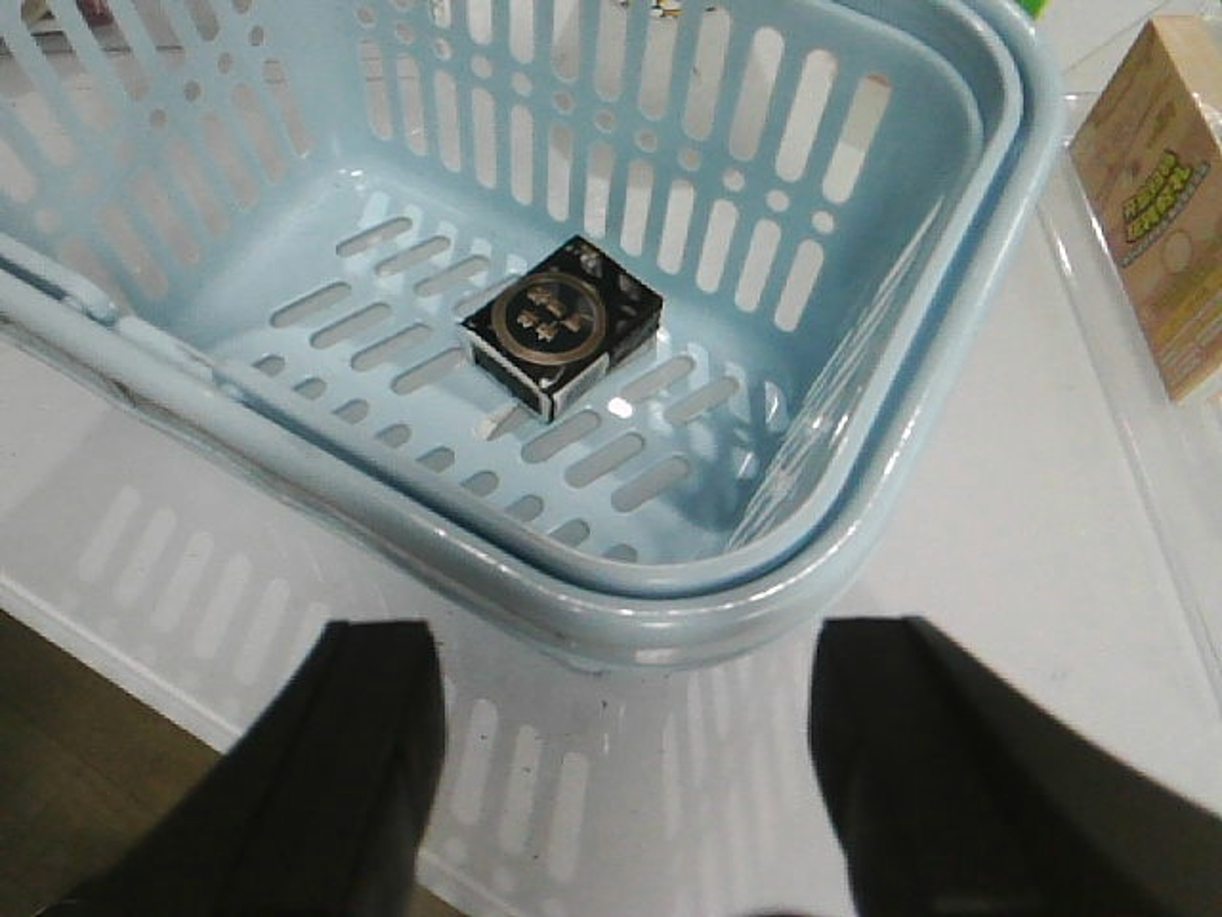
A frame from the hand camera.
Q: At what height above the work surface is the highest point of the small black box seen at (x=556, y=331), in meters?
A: 0.035m
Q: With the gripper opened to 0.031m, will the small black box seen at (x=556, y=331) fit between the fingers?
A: No
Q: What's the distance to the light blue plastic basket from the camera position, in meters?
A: 0.440m
